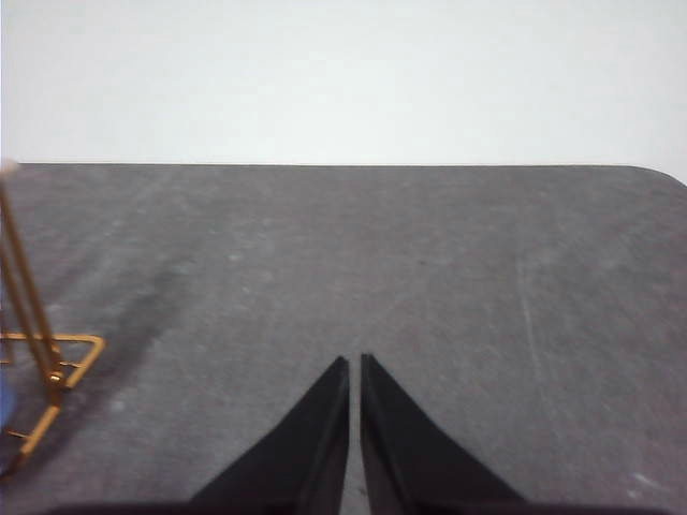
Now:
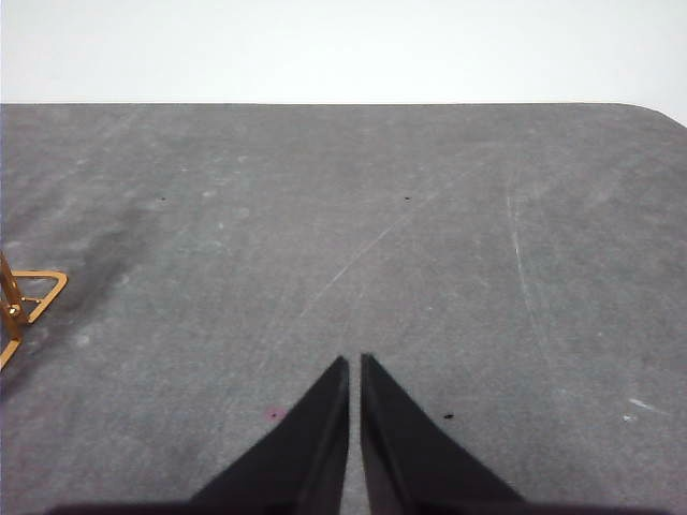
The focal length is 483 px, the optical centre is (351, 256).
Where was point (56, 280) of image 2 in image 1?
[93, 344]
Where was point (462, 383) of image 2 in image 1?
hidden
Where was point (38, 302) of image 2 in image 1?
[76, 366]
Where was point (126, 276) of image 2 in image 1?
[158, 341]
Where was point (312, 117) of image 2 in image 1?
[332, 179]
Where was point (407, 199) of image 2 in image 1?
[422, 263]
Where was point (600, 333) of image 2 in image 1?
[607, 407]
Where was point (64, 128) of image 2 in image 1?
[102, 189]
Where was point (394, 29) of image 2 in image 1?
[410, 98]
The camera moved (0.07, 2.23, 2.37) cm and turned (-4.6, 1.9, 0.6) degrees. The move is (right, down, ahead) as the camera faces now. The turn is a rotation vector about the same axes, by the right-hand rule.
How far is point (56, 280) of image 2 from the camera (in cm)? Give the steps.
Match in image 1: (93, 344)
Lens distortion: small
Without the rotation = (93, 344) rotated by (4.6, -1.9, -0.6) degrees = (76, 308)
Parallax in y = 308 - 280 = 28 px
Pixels from centre = 308 - 256 = 52 px
Depth = (focal length × move down - pixels from centre × move ahead) / parallax = (483 × 2.23 - 52 × 2.37) / 28 = (1077.09 - 123.24) / 28 = 953.85 / 28 = 34.1 cm
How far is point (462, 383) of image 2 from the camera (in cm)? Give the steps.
Match in image 1: hidden, so can't triangulate
Depth ≈ 27.0 cm
